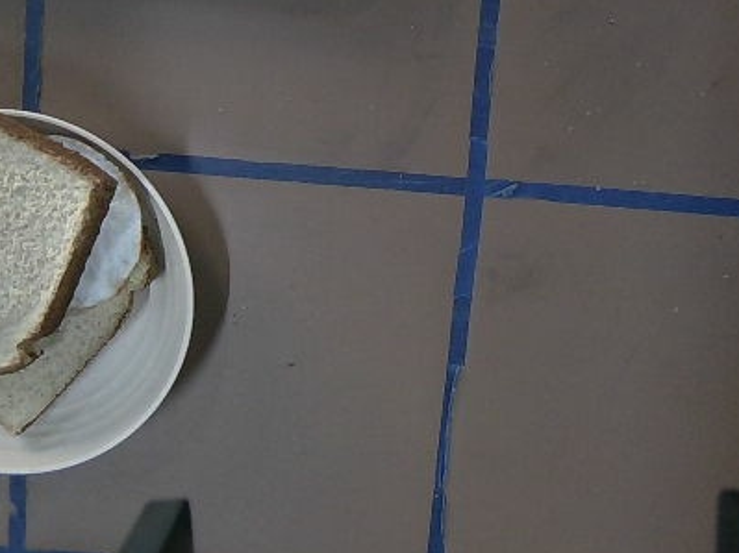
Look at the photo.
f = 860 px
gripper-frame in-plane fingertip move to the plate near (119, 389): 16.3 centimetres left and 8.3 centimetres down
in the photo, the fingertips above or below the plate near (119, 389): below
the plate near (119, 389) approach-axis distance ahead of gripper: 31.9 centimetres
